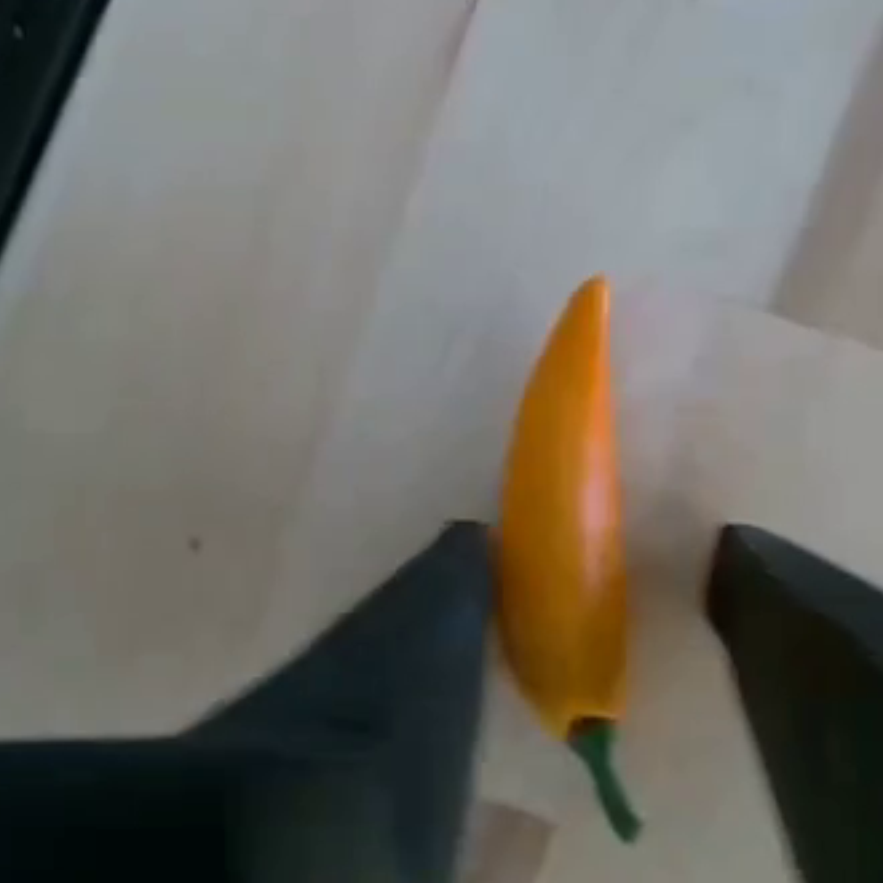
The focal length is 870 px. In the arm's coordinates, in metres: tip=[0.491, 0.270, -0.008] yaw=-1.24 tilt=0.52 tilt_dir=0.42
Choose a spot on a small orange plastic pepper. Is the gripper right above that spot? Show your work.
Small orange plastic pepper: at (565, 531)
Spot straight below the gripper: (625, 560)
Error right in the picture ≈ -0.008 m
Error up in the picture ≈ 0.003 m
Picture right, in the arm's axes = (cos(yaw), sin(yaw)) = (cos(-1.24), sin(-1.24)) = (0.325, -0.946)
Picture up, in the arm's axes = (-sin(yaw), cos(yaw)) = (0.946, 0.325)
Move = error right × picture right + error up × picture up = -0.008 × (0.325, -0.946) + 0.003 × (0.946, 0.325) = (0.000, 0.009) m
New position = tip + move = (0.491, 0.270) + (0.000, 0.009) = (0.491, 0.279) m
Distance to move = √(0.000² + 0.009²) = 0.009 m
Lined up (within 0.02 m)? 0.009 < 0.02, so yes
